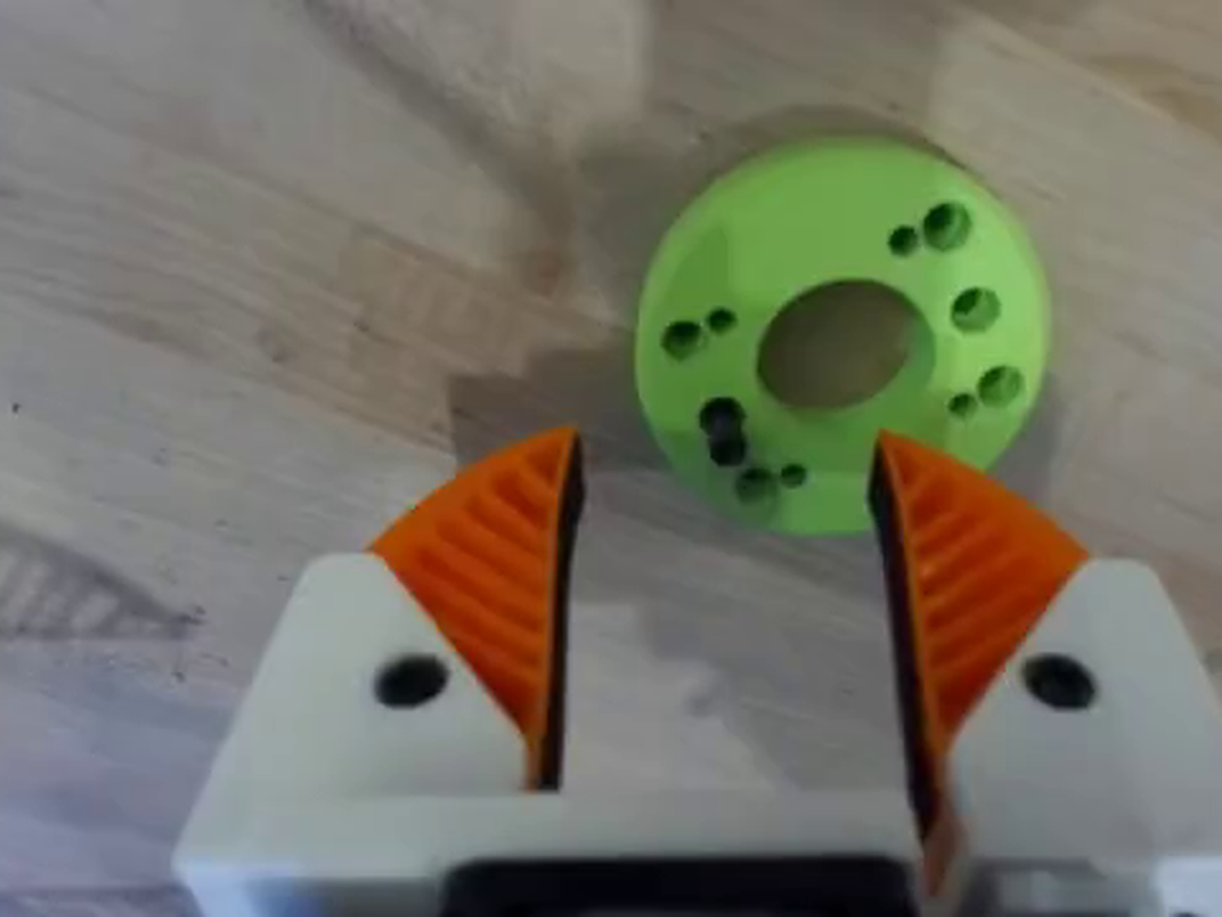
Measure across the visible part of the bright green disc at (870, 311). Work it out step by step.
Actual size: about 8.8 cm
Edges: (652, 426), (1025, 231)
Apparent size = sqrt((1025 - 652)^2 + (426 - 231)^2) = 421 px
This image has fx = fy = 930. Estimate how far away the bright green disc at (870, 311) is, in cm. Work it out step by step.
Depth = focal length * actual size / apparent size = 930 * 8.8 / 421 = 19.4 cm
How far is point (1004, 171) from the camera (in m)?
0.205
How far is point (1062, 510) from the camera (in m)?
0.247
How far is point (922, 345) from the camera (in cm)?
20.9
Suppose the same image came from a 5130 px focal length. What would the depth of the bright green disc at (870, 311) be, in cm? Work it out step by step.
Depth = focal length * actual size / apparent size = 5130 * 8.8 / 421 = 107.2 cm
